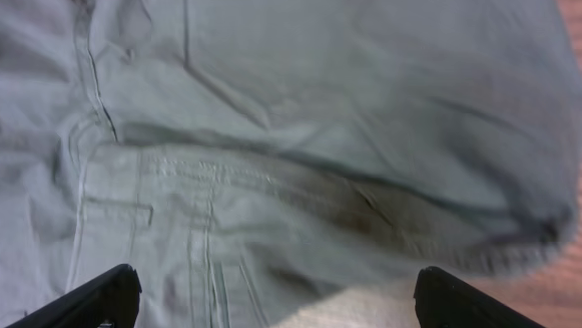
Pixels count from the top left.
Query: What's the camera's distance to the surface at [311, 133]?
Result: Approx. 212 mm
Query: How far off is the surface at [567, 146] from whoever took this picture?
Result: Approx. 182 mm
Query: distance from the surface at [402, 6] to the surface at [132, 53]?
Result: Approx. 189 mm
